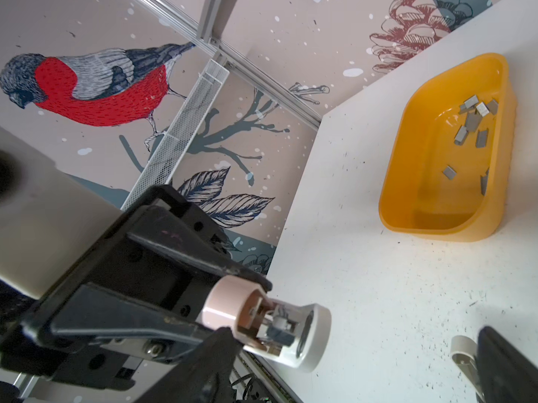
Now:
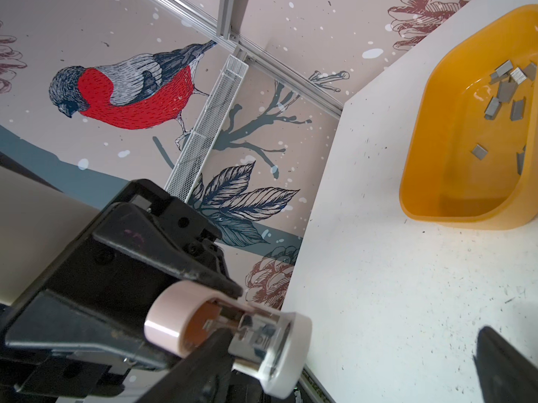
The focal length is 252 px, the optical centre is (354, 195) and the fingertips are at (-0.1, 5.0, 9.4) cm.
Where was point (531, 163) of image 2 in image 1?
[492, 185]
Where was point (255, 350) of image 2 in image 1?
[285, 335]
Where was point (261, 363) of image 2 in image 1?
[283, 349]
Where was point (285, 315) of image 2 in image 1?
[304, 307]
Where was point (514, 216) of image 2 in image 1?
[478, 230]
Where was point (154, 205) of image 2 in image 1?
[173, 209]
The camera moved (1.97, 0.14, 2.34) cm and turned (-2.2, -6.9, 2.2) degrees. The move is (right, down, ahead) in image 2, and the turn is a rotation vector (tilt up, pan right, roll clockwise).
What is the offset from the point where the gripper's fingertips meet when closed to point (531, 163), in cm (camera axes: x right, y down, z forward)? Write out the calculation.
Same point in image 1: (492, 185)
Lens distortion: small
Without the rotation = (492, 185) rotated by (2.2, 6.9, -2.2) degrees = (534, 168)
Parallax in y = 168 − 163 = 5 px, too small to triangulate
Estimated depth ≈ 21.6 cm
Right of the camera ≈ 15.1 cm
Down from the camera ≈ -2.6 cm
Offset = (right, down, depth) − fingertips = (15.1, -2.6, 21.6) − (-0.1, 5.0, 9.4) = (15.2, -7.6, 12.2) cm
Between the fingers? no
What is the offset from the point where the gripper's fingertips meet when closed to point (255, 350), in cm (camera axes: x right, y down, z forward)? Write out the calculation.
Same point in image 1: (285, 335)
Lens distortion: small
Without the rotation = (285, 335) rotated by (2.2, 6.9, -2.2) degrees = (323, 321)
Parallax in x = 323 − 255 = 68 px
Pixels from centre = 323 − 354 = -31 px
Depth = (focal length × move right − pixels from centre × move ahead) ÷ parallax = (252 × 1.97 − (-31) × 2.34) ÷ 68 = (496.44 − (-72.54)) ÷ 68 = 568.98 ÷ 68 = 8.4 cm
Right of the camera ≈ -3.3 cm
Down from the camera ≈ 4.8 cm
Offset = (right, down, depth) − fingertips = (-3.3, 4.8, 8.4) − (-0.1, 5.0, 9.4) = (-3.2, -0.2, -1.0) cm
Between the fingers? maybe
